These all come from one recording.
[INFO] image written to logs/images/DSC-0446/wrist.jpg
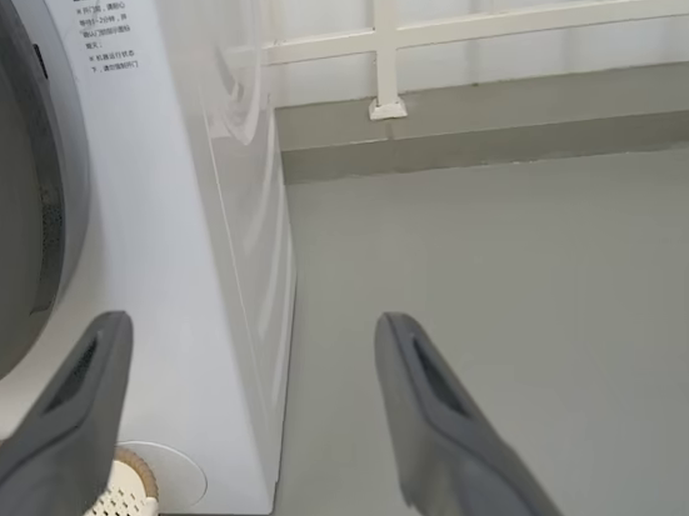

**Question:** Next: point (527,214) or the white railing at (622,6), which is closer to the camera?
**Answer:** Point (527,214), I think.

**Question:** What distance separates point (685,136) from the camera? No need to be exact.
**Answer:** Estimated at 126 cm.

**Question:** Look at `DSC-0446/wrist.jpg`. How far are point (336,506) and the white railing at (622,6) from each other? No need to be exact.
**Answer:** About 116 cm.

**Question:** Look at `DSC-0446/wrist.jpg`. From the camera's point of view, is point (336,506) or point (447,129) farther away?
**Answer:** It's point (447,129).

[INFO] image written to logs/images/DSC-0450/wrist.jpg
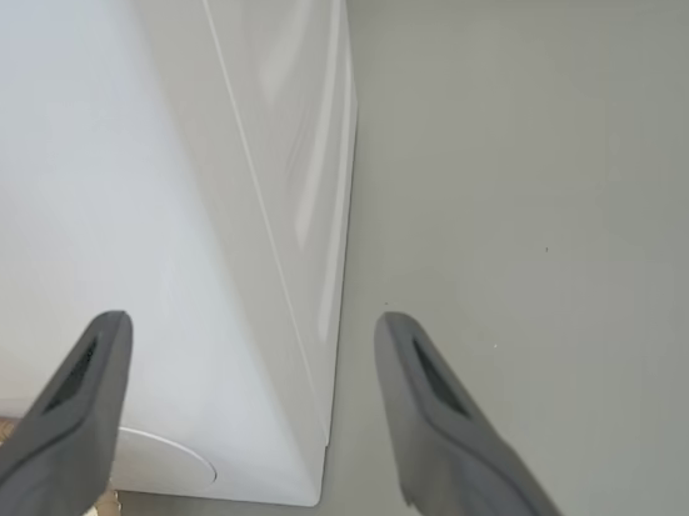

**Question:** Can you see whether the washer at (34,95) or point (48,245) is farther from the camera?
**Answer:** Point (48,245) lies farther out.

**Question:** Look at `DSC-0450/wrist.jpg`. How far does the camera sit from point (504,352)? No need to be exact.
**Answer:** I'd say 50 cm.

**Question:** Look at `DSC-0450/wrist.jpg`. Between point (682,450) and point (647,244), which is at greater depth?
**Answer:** I'd go with point (647,244).

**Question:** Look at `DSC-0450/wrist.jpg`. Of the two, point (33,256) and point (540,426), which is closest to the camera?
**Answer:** Going with point (33,256).

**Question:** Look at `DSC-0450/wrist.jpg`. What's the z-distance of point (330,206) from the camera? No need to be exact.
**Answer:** 46 cm from the camera.

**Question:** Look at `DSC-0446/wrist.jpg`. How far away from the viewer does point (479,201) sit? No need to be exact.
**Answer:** It's 117 cm away.

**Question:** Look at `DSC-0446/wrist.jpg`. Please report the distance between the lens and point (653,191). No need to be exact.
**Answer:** 115 cm or so.

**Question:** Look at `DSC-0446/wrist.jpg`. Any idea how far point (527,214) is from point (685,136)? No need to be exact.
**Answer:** Just about 38 cm.

